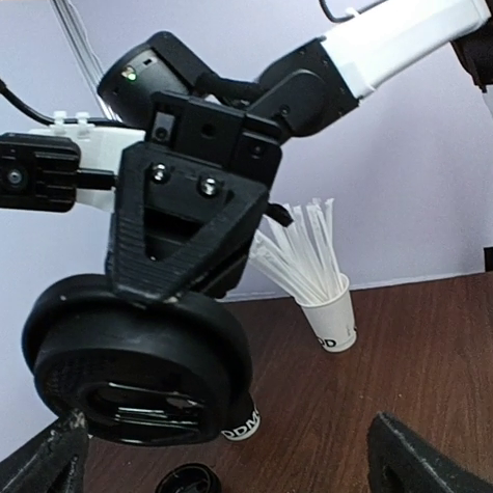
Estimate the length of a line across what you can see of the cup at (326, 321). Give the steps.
Physical size ~ 7.0 cm
Edge pixels: (313, 329), (352, 307)
Apparent size = sqrt((352 - 313)**2 + (329 - 307)**2) = 45 px
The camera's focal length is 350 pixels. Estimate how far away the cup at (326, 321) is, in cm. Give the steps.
Distance from the camera = focal length * physical size / apparent size = 350 * 7.0 / 45 = 54.4 cm
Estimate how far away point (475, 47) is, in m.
0.243
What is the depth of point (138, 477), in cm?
45.8
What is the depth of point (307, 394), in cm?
48.8
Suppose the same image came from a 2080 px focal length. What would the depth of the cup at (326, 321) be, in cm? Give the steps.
Distance from the camera = focal length * physical size / apparent size = 2080 * 7.0 / 45 = 323.6 cm
